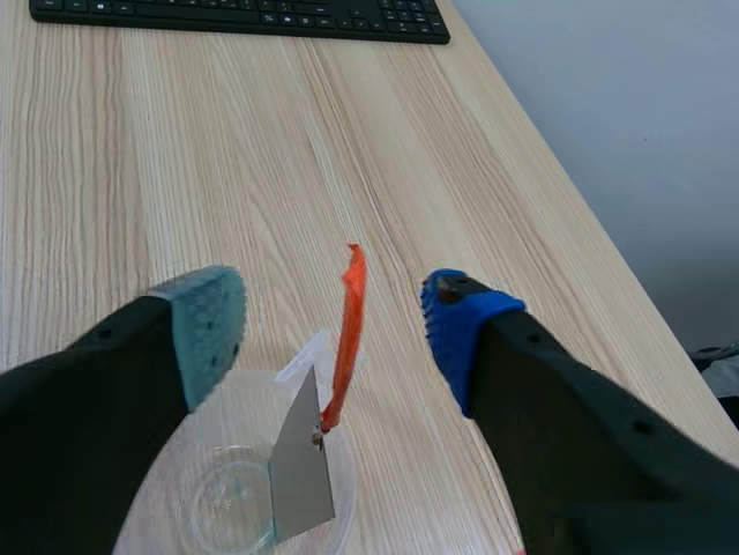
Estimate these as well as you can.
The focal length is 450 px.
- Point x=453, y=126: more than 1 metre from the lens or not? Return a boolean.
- False
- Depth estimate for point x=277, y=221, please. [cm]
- ~34.5 centimetres
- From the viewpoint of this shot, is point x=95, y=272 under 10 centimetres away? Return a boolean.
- False
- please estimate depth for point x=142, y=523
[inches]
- ~9.1 inches
